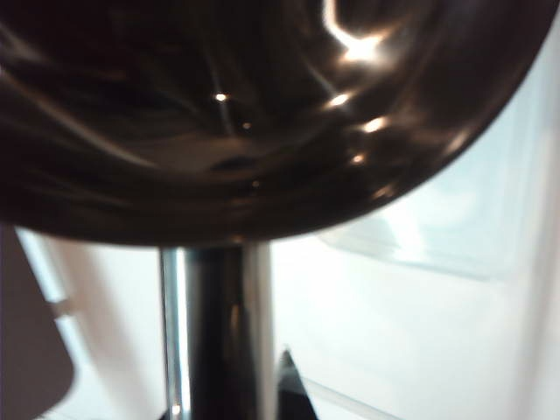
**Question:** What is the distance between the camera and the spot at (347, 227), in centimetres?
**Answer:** 24.2 cm

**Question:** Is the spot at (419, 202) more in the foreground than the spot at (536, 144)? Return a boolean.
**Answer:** false

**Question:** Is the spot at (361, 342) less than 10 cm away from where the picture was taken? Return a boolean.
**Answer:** false

